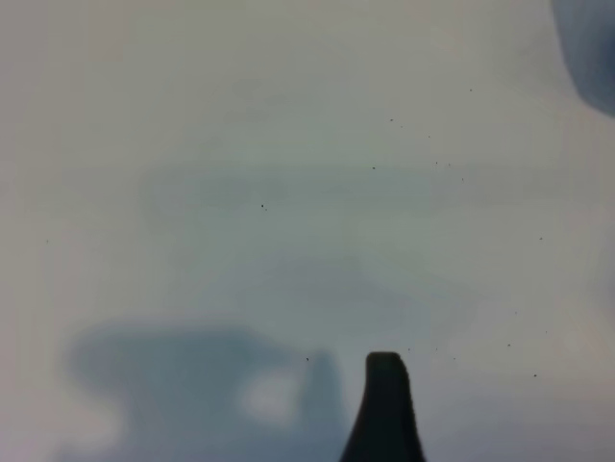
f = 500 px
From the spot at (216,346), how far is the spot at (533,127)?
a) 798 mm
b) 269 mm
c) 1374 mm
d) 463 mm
b
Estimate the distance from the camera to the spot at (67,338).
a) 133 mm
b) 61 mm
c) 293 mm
c
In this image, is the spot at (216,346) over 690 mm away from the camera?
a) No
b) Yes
a
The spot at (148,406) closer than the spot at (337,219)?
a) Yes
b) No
a
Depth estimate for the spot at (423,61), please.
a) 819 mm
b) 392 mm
b
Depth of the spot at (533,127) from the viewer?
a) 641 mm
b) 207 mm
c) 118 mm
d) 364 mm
d
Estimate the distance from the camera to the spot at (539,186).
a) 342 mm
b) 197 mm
a
